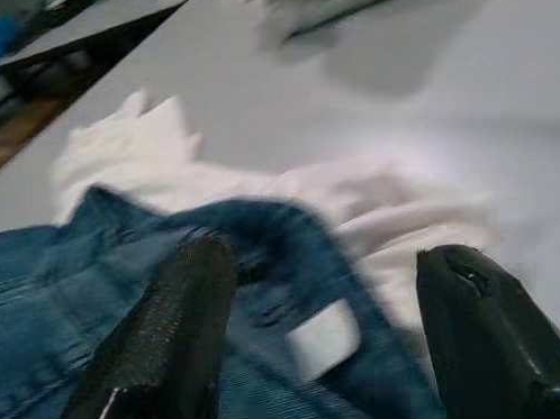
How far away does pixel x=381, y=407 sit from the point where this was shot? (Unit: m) 0.132m.
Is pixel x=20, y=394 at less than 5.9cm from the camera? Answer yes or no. no
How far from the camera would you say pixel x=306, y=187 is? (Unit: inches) Somewhere near 9.9in.
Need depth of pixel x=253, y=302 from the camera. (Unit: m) Around 0.190m.
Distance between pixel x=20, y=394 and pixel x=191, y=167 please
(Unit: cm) Around 22.9cm.
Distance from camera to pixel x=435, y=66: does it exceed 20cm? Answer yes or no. yes
